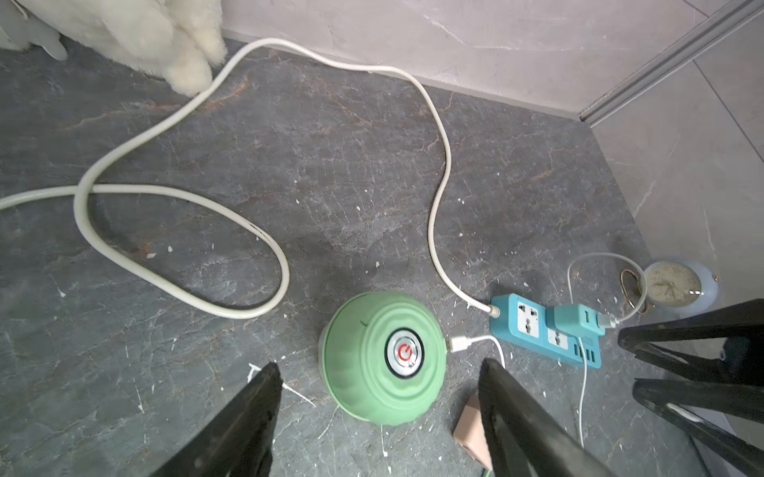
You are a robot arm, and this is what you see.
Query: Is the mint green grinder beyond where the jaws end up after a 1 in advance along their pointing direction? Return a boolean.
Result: true
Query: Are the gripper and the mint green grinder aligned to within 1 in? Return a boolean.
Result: false
